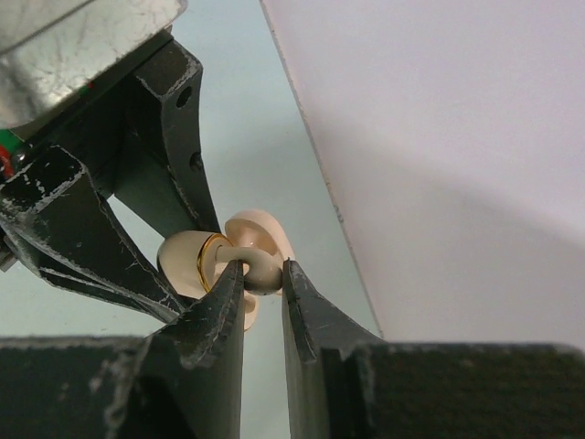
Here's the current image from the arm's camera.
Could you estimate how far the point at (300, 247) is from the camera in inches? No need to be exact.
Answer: 27
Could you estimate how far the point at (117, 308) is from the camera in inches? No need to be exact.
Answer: 17
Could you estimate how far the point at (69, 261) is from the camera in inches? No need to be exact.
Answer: 4
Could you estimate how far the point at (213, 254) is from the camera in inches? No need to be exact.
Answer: 6
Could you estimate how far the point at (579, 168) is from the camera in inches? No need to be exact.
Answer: 22
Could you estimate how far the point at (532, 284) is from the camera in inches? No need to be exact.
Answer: 26
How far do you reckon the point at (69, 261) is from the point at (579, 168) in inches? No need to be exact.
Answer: 25
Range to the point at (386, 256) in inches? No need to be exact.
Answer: 31
